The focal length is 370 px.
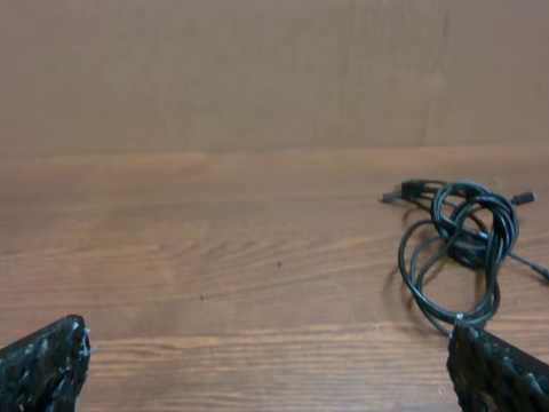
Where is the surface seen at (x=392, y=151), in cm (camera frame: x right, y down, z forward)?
(19.5, -9.0, 61.3)

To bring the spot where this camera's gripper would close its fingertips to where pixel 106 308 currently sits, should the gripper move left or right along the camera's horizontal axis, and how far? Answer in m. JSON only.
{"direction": "left", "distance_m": 0.145}

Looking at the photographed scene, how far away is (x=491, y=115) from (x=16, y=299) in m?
0.711

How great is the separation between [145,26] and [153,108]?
0.380ft

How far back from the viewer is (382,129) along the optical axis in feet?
2.057

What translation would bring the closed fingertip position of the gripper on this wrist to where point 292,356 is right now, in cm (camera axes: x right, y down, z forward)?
(1.4, 8.0, 18.6)

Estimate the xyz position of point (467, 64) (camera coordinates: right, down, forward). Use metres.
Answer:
(0.304, -0.223, 0.583)

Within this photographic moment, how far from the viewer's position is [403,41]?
0.560 m

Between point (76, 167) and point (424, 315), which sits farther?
point (76, 167)

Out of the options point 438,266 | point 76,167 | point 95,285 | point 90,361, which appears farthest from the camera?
point 76,167

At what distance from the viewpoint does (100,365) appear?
275mm

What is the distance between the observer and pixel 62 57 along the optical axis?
1.754 feet

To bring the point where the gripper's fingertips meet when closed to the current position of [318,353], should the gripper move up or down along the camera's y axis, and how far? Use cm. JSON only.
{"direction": "down", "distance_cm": 7.9}

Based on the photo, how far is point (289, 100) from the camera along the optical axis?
0.590 m

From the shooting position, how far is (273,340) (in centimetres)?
29.5

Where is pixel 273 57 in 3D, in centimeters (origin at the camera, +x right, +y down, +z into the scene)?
(-0.1, -22.2, 55.7)

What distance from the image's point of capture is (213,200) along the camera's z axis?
0.479 metres

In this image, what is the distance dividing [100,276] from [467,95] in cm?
60.0

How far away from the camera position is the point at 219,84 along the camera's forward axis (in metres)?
0.570

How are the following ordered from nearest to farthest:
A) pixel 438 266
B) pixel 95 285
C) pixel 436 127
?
pixel 95 285, pixel 438 266, pixel 436 127

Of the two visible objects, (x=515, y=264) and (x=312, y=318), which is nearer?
(x=312, y=318)

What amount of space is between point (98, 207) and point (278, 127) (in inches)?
11.79

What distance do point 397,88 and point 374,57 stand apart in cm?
6.4

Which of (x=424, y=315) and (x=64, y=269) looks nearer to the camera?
(x=424, y=315)

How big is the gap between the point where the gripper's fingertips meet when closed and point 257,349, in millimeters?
207

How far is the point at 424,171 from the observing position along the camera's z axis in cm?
55.0

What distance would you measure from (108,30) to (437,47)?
19.19 inches
